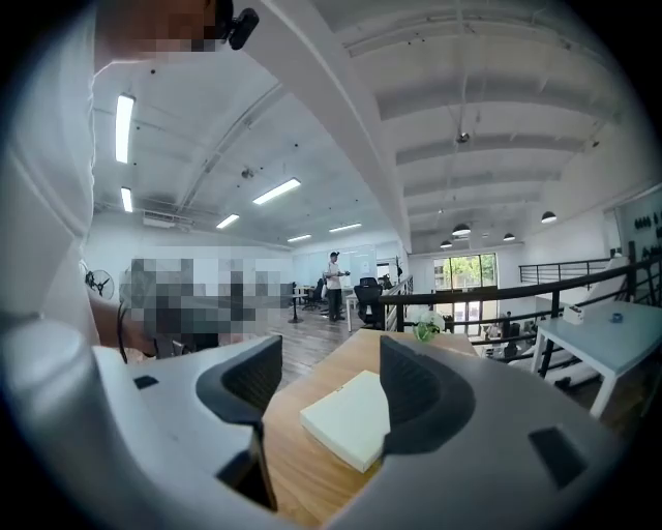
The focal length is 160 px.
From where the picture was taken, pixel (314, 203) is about 4.99m away.
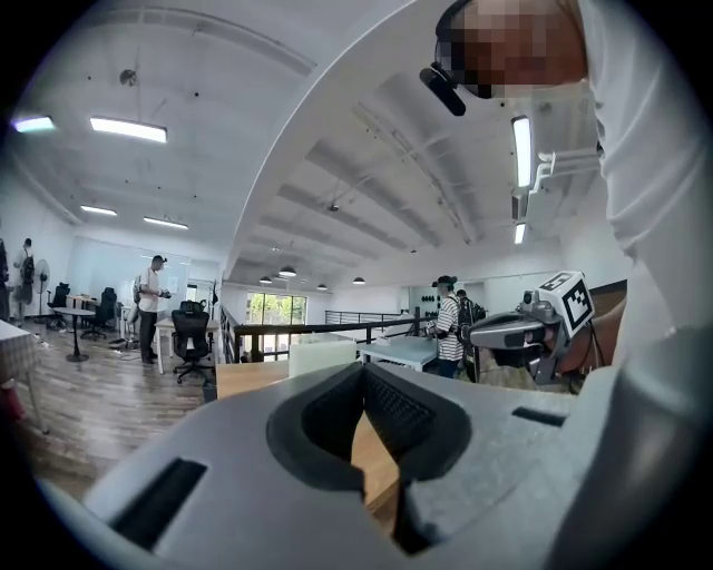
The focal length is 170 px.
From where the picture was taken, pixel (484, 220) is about 3.88m away.
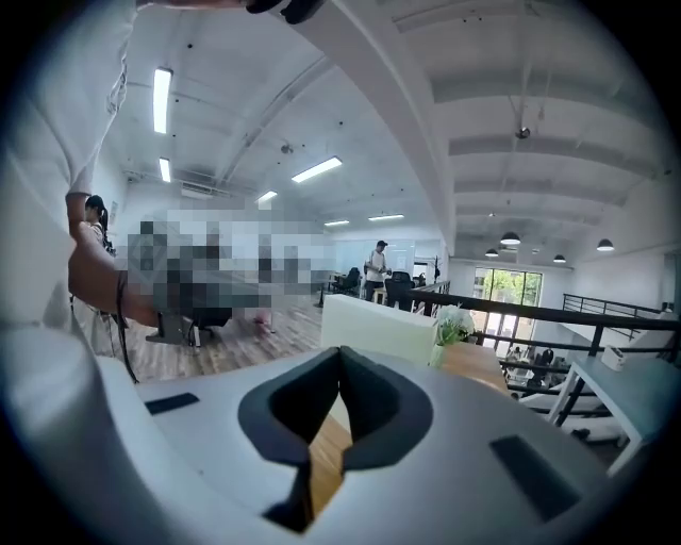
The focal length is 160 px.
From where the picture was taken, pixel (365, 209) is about 6.17m away.
